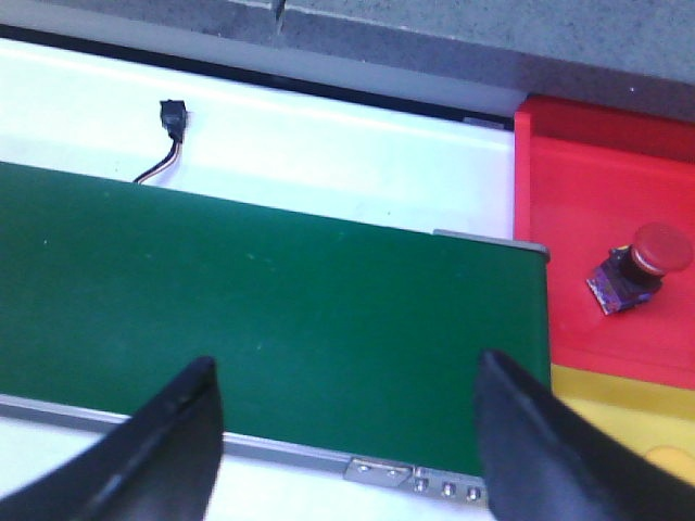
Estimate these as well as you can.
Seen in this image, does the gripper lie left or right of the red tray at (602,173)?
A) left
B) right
A

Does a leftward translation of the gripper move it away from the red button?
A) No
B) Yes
B

